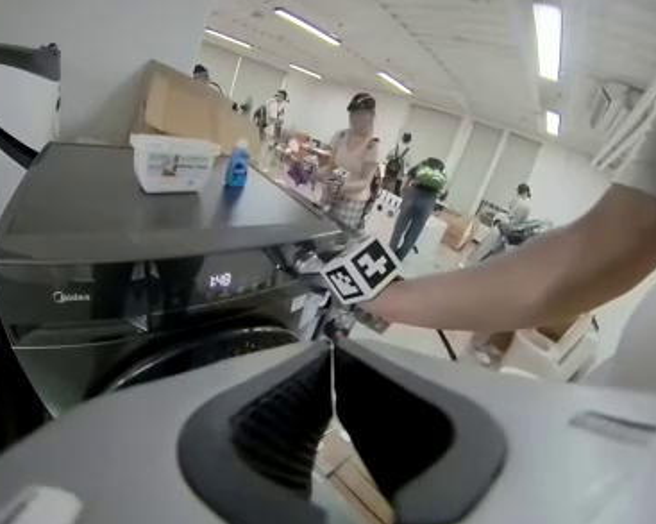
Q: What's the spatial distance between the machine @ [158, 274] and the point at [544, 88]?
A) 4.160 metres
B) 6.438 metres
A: A) 4.160 metres
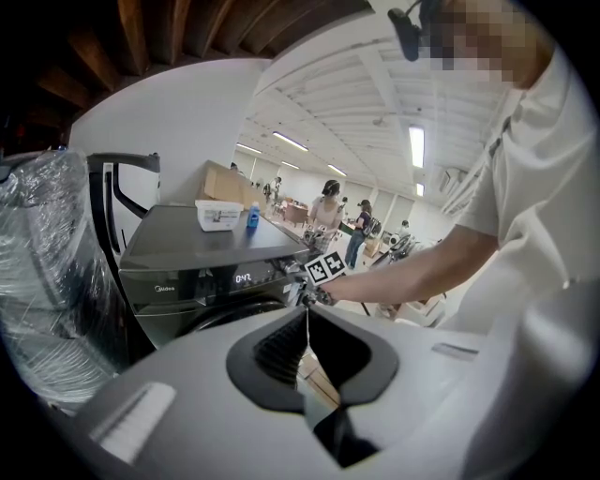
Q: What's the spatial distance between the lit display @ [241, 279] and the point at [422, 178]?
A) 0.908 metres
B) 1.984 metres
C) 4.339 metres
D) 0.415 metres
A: C) 4.339 metres
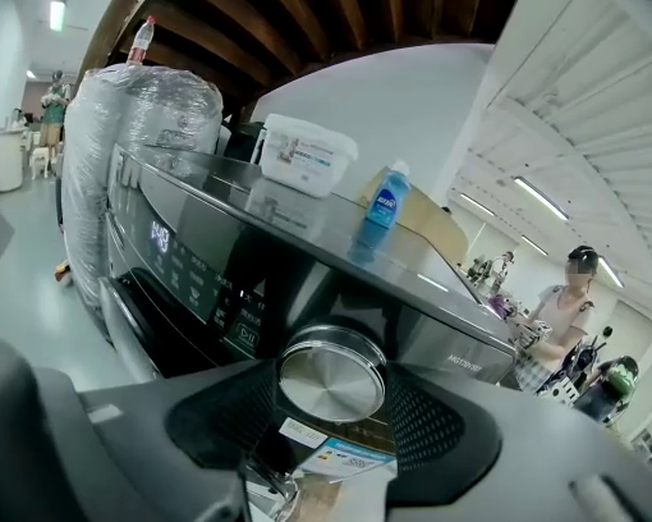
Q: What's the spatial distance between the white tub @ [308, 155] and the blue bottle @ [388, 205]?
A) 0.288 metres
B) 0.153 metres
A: B) 0.153 metres
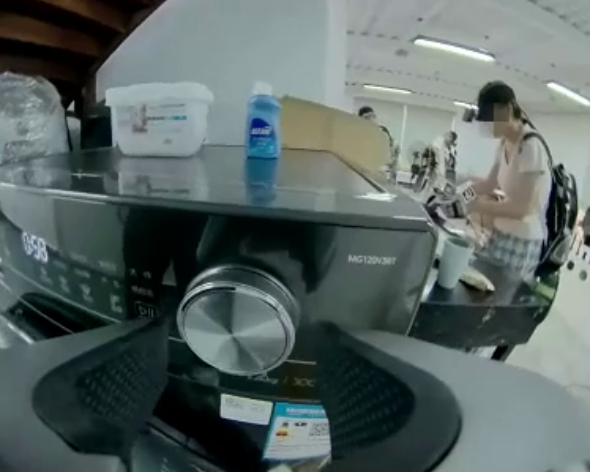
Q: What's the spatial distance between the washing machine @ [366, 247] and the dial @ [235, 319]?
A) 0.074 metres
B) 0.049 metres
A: A) 0.074 metres
